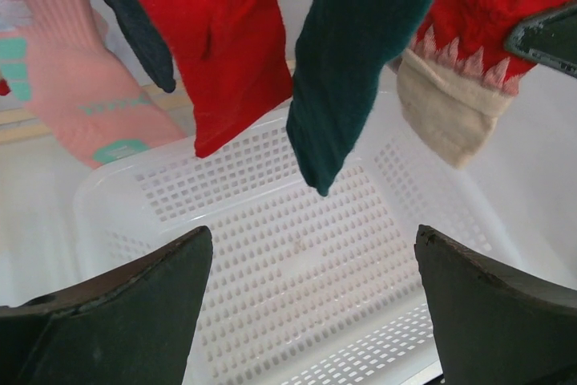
(1) If a depth image from this camera shows near things brighter, would the salmon pink sock seen at x=75, y=86 appear darker than the red sock seen at x=223, y=36?
Solution: yes
(2) Which direction, right or left, do you sweep the salmon pink sock seen at x=75, y=86 to get it farther from the gripper, as the camera sees it?
Solution: left
(3) If you subtract the horizontal image position of the salmon pink sock seen at x=75, y=86 from that of the red sock seen at x=223, y=36, measured from the left edge, is the result positive?
Solution: yes
(4) Does nudging the red sock seen at x=223, y=36 on its right side, as the camera sees it, move it closer or farther, relative to the dark teal sock seen at x=358, y=31?
Solution: farther
